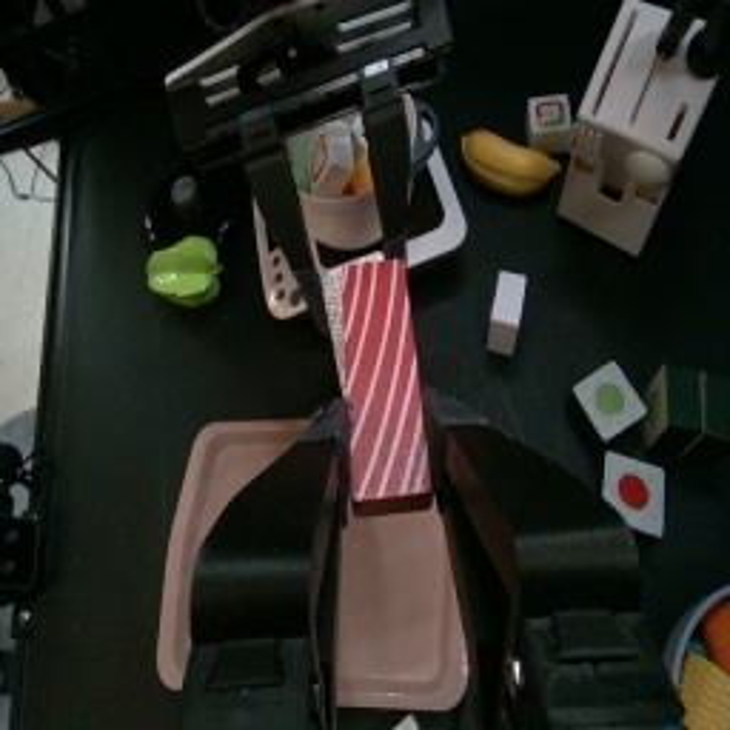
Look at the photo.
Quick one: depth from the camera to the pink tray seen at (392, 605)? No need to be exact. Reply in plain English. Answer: The pink tray seen at (392, 605) has a depth from the camera of 31 cm.
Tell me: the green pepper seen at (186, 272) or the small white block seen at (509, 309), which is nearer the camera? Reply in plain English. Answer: Between the green pepper seen at (186, 272) and the small white block seen at (509, 309), the one closer to the camera is the small white block.
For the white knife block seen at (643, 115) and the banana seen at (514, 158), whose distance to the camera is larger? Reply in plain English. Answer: As for the white knife block seen at (643, 115) and the banana seen at (514, 158), the farther away is the banana.
